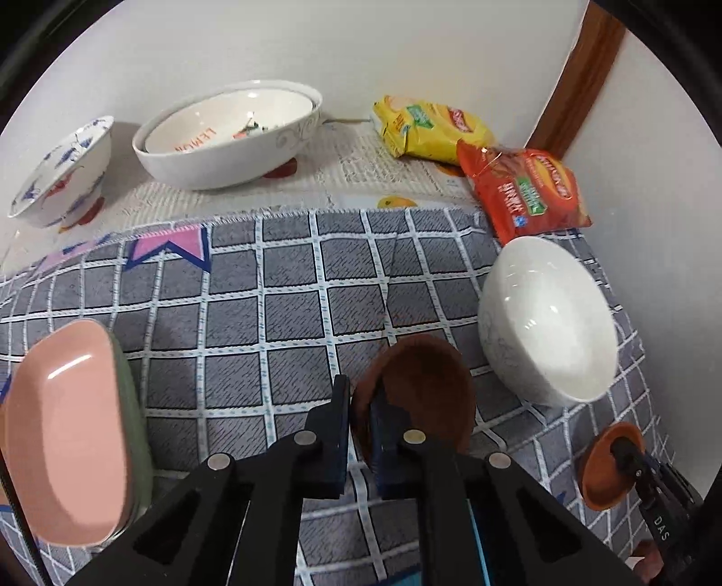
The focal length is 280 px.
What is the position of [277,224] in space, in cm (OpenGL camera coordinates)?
(-6.1, 6.9, -20.1)

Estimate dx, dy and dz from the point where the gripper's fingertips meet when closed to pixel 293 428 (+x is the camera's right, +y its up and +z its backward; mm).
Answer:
(-35, -30, -14)

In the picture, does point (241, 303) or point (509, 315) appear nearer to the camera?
point (509, 315)

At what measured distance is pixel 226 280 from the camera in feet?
0.591

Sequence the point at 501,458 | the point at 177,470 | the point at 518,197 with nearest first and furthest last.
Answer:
the point at 501,458, the point at 177,470, the point at 518,197

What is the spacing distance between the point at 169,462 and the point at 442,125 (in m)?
0.399

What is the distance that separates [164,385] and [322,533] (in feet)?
0.427

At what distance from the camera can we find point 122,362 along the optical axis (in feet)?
0.384

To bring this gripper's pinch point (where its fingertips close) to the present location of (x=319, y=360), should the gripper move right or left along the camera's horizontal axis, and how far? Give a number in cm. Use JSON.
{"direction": "left", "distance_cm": 2.2}

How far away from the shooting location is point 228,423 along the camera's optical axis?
139mm

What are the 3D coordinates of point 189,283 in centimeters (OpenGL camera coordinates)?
(-12.1, 2.2, -17.5)

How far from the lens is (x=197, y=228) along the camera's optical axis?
0.186 metres

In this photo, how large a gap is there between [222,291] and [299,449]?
0.459ft

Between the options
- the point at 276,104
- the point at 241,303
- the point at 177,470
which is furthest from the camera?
the point at 276,104

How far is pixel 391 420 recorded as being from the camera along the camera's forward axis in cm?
8.9

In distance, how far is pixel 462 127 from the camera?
0.276 metres

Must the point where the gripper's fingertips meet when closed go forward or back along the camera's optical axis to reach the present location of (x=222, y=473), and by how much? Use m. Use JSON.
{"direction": "back", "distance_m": 0.072}

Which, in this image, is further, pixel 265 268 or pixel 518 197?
pixel 518 197

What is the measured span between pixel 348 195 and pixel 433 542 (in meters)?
0.243

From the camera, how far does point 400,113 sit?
0.833ft

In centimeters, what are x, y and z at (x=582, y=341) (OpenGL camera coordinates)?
(17.7, -2.2, -16.3)

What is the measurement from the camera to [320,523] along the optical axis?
12.0 centimetres

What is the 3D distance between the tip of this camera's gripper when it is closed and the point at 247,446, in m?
0.073

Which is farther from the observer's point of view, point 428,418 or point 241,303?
point 241,303

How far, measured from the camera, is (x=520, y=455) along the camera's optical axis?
14.8 cm

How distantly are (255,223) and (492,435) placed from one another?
0.749 ft

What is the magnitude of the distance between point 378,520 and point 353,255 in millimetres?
177
